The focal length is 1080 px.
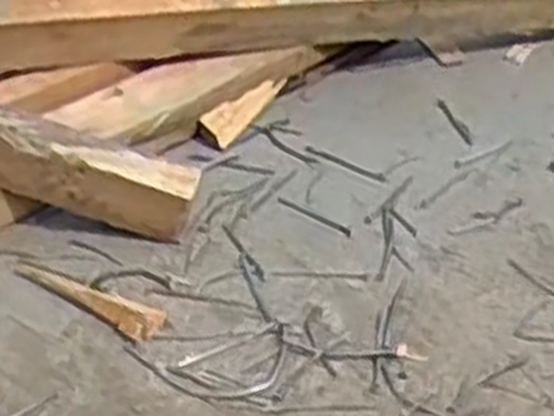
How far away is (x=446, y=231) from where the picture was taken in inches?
33.11

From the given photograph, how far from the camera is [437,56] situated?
105.8 cm

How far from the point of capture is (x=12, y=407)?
69.2cm

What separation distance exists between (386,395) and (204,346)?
130 millimetres

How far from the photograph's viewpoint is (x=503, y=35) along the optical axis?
40.76 inches

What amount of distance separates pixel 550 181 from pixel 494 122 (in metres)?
0.108

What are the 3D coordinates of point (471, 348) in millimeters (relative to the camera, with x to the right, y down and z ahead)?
(134, 97, 741)

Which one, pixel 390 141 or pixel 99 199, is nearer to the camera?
pixel 99 199

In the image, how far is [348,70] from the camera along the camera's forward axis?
100.8 centimetres

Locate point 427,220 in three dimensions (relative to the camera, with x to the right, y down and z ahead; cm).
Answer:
(11.9, 1.0, 85.3)

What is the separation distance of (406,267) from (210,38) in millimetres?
273

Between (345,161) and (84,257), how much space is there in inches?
9.32

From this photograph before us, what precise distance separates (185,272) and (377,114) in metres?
0.255

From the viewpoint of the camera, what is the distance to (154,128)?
906 millimetres

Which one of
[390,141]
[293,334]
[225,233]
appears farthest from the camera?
[390,141]

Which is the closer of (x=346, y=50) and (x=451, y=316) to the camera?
(x=451, y=316)

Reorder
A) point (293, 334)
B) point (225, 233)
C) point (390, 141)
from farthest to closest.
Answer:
point (390, 141) > point (225, 233) > point (293, 334)

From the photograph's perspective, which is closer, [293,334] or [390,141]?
[293,334]

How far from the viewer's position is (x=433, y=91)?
39.46 inches

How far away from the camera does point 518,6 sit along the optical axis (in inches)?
39.47

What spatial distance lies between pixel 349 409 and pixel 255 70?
0.377 m

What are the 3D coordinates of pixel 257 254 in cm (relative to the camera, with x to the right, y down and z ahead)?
(-1.5, 3.5, 82.1)

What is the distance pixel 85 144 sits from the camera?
779mm
